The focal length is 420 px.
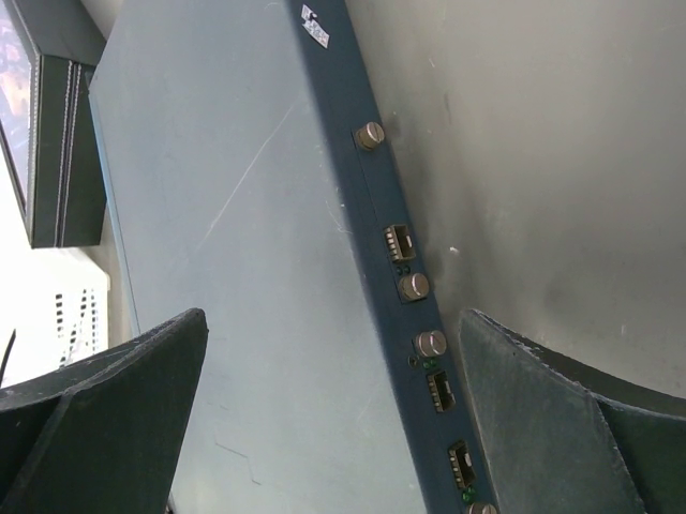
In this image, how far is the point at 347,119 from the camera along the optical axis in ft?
0.563

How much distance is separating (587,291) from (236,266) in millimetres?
163

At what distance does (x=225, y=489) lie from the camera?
0.258m

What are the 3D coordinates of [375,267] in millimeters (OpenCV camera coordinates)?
(12, 2, 159)

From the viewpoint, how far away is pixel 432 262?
185 mm

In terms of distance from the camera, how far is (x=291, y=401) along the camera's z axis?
198 millimetres

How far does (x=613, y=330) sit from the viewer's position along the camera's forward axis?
137 millimetres

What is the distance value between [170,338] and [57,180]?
1.540 ft

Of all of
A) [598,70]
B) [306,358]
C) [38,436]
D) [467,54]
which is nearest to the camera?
[38,436]

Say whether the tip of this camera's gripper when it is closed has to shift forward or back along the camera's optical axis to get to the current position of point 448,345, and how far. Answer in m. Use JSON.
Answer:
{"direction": "forward", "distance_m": 0.028}

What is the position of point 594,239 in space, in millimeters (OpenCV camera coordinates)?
(84, -7, 139)

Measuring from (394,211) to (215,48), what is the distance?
135mm

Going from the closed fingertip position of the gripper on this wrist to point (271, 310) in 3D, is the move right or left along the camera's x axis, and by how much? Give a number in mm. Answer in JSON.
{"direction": "left", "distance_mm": 31}

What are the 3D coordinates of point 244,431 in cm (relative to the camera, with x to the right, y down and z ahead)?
(-5.5, 9.5, 23.4)

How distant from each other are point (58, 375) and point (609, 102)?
0.554ft

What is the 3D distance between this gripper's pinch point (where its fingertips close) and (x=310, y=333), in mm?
38

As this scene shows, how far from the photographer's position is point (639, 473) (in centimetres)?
6.1

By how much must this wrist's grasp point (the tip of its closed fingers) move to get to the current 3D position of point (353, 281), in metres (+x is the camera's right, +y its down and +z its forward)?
(0.008, -0.012, 0.013)

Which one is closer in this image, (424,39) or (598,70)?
(598,70)

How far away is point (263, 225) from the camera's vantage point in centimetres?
20.3

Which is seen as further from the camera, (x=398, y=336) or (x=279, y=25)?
(x=279, y=25)

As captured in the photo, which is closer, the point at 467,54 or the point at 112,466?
the point at 112,466

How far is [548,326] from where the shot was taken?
0.152 m

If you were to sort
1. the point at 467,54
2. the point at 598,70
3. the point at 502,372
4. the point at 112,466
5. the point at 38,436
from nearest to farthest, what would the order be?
the point at 38,436, the point at 112,466, the point at 502,372, the point at 598,70, the point at 467,54

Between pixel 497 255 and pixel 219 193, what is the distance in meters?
0.149

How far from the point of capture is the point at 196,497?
294mm
